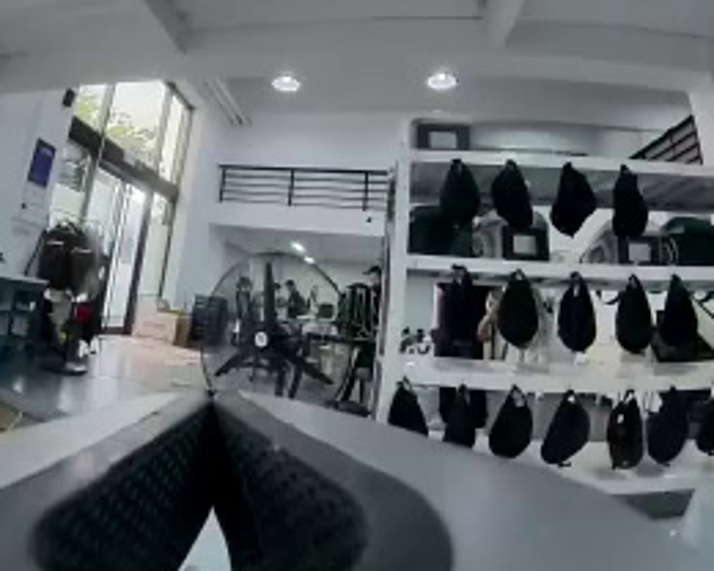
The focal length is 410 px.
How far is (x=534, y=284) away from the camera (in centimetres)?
174.1

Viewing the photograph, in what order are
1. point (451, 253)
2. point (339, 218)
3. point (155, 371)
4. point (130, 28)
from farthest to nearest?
point (339, 218), point (155, 371), point (130, 28), point (451, 253)

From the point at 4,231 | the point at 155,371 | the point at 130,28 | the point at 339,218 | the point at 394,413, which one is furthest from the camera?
the point at 339,218

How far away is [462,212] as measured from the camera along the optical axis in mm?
1656

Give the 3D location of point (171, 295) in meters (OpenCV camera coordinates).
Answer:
(-2.553, 0.212, 5.466)

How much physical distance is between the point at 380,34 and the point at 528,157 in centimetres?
127.9

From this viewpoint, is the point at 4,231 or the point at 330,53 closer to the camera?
the point at 330,53

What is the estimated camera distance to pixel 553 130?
5295mm

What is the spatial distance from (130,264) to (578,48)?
523.9cm

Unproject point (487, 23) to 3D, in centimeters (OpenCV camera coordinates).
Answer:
(86.5, -148.0, 221.6)

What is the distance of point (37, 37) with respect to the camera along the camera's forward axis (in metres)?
2.11

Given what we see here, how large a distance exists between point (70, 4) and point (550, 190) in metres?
3.01

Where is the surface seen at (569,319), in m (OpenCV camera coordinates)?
(0.806, 0.148, 1.625)

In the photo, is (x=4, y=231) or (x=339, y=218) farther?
(x=339, y=218)

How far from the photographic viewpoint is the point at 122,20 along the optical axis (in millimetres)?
2061

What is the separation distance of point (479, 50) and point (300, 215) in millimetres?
4262

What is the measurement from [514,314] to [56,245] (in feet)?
13.16

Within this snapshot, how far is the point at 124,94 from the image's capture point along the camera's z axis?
4097 millimetres

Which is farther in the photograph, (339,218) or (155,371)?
(339,218)

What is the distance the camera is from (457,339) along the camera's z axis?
5.402 ft

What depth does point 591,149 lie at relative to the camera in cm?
533.4

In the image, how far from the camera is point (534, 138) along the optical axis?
5343mm

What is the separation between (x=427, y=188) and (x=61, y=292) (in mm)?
3697
